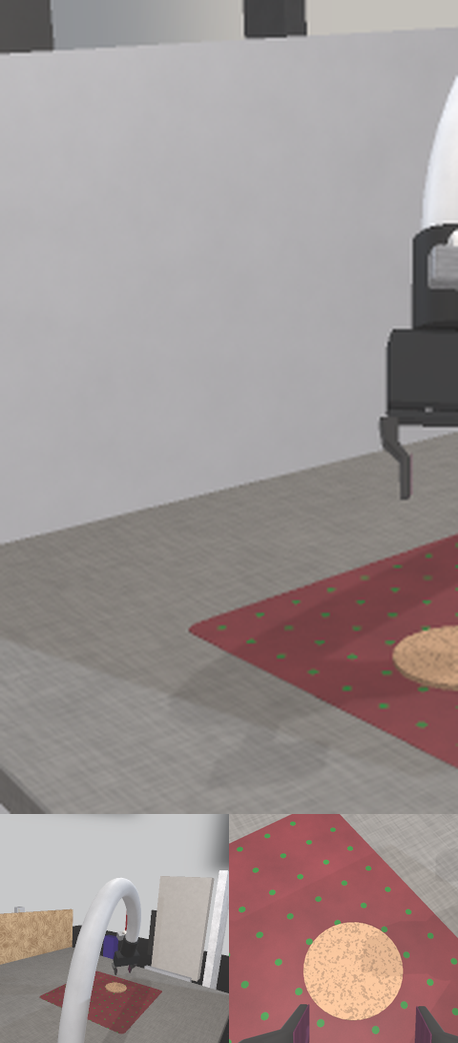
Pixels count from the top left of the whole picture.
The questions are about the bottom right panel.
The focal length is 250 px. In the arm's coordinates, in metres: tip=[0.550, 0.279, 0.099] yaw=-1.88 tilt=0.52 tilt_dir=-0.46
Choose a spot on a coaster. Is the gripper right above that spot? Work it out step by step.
Coaster: pixel (353, 971)
Going straight down, the gripper lands at: (353, 1029)
Error right in the picture ~ -0.002 m
Error up in the picture ~ 0.050 m
Picture right, in the arm's axes = (cos(yaw), sin(yaw)) = (cos(-1.88), sin(-1.88)) = (-0.304, -0.953)
Picture up, in the arm's axes = (-sin(yaw), cos(yaw)) = (0.953, -0.304)
Move = error right * picture right + error up * picture up = -0.002 * (-0.304, -0.953) + 0.050 * (0.953, -0.304) = (0.048, -0.013) m
Target = tip + move = (0.550, 0.279) + (0.048, -0.013) = (0.598, 0.266) m
Distance to move = sqrt(0.048**2 + (-0.013)**2) = 0.050 m
Lined up (within 0.02 m)? 0.050 >= 0.02, so no
